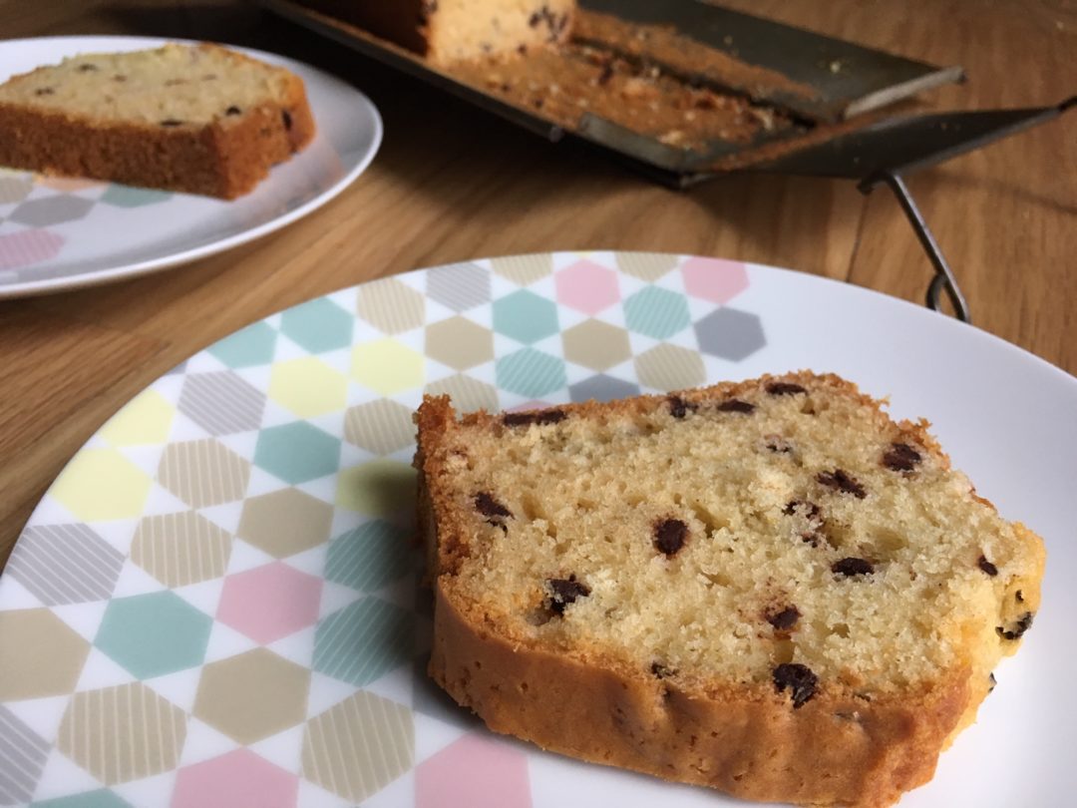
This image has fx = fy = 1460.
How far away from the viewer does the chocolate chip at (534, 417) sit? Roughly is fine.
The distance between the lens and the chocolate chip at (534, 417) is 0.24 metres.
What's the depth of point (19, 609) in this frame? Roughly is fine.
Relative to the camera, point (19, 609) sits at a depth of 0.20 metres.
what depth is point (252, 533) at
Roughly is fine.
Point (252, 533) sits 0.23 metres from the camera.
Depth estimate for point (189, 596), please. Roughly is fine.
Along the camera's viewing axis, point (189, 596) is 0.22 metres out.
